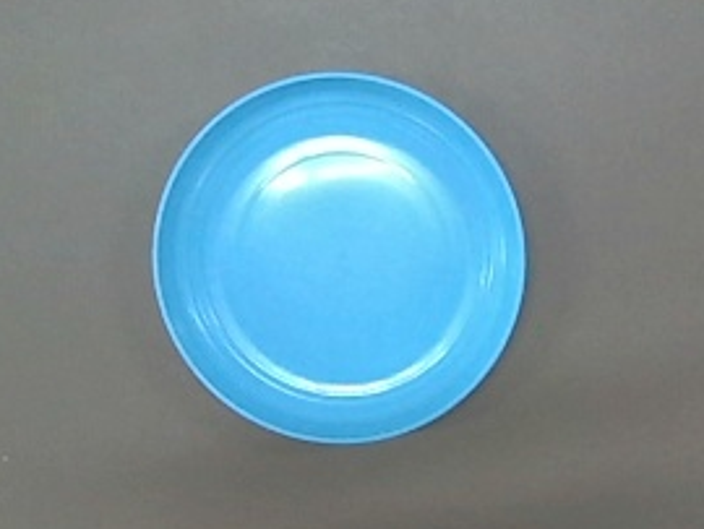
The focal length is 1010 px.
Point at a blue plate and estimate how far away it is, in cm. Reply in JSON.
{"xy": [337, 225], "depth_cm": 55.4}
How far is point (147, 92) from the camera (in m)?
0.544
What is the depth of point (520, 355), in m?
0.575
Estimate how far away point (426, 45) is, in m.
0.545
